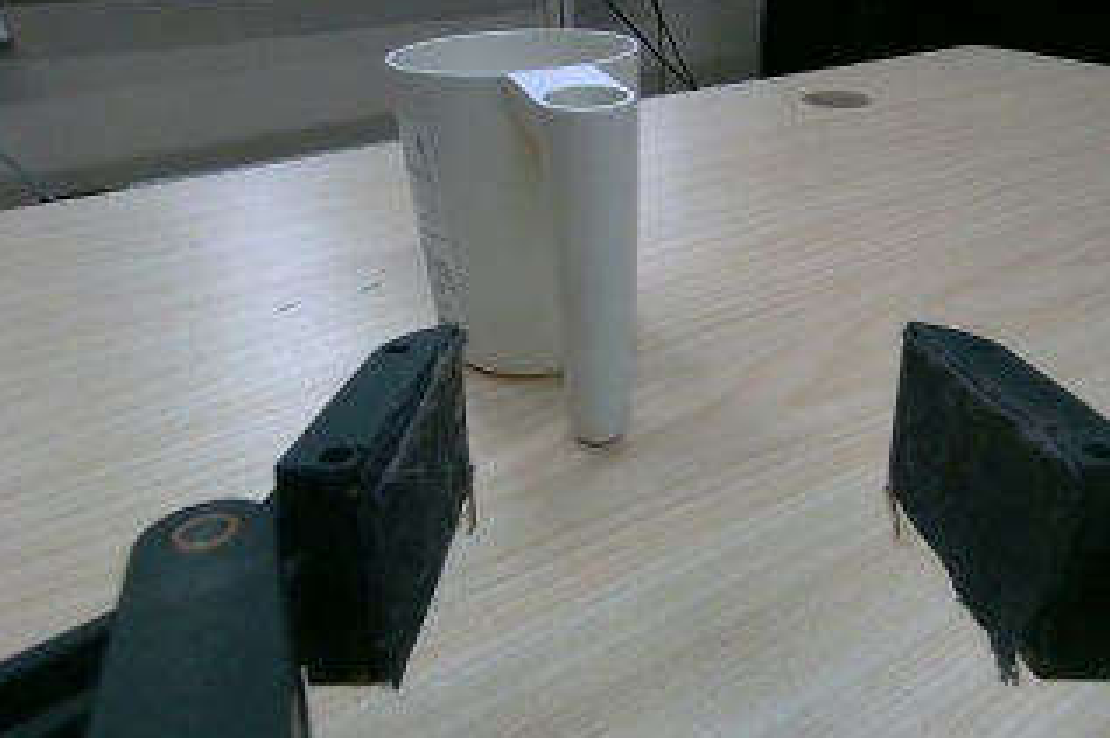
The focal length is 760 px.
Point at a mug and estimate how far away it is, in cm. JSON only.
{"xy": [512, 99], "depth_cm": 19.9}
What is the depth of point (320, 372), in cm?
25.5
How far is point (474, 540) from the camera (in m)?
0.187
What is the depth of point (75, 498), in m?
0.205
